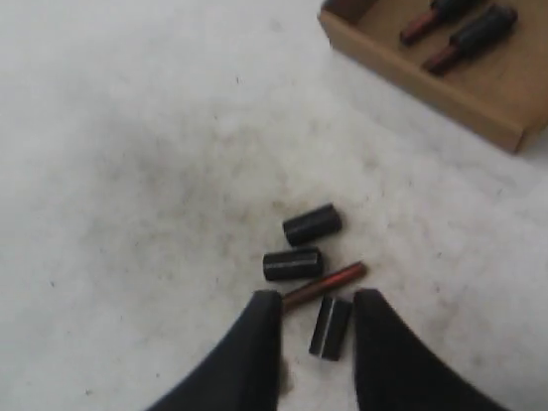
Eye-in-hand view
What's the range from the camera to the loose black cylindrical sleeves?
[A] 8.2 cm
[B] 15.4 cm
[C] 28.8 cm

[C]

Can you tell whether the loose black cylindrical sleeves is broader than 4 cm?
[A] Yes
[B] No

[B]

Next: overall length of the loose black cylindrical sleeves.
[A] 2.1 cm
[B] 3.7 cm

[B]

